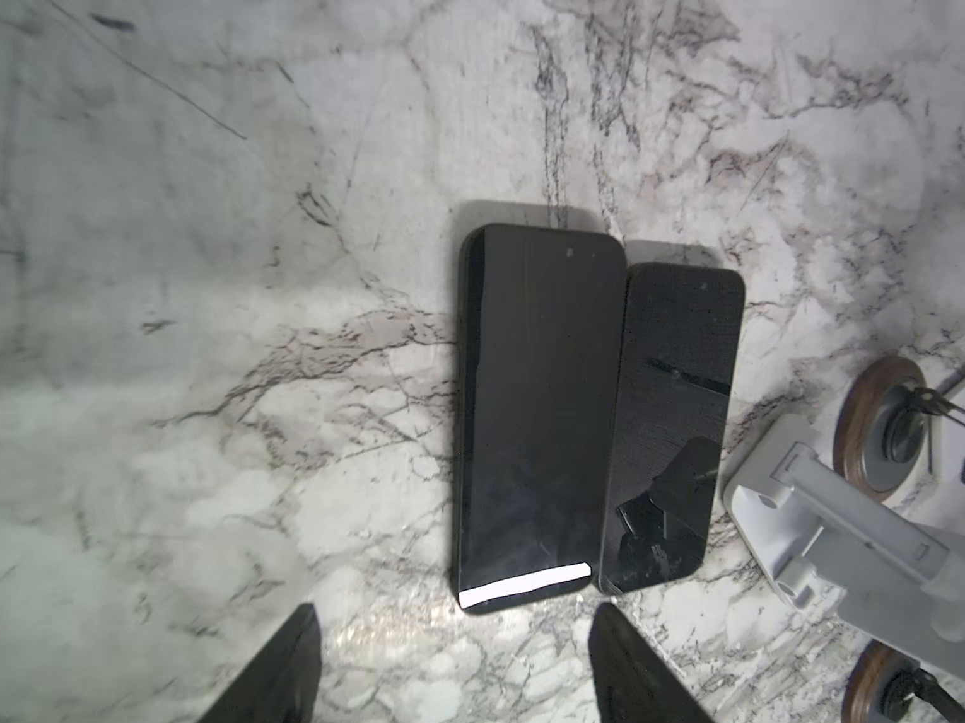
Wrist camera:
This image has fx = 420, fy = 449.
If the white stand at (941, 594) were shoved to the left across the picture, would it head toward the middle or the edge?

The middle

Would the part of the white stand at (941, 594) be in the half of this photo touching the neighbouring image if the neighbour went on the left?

No

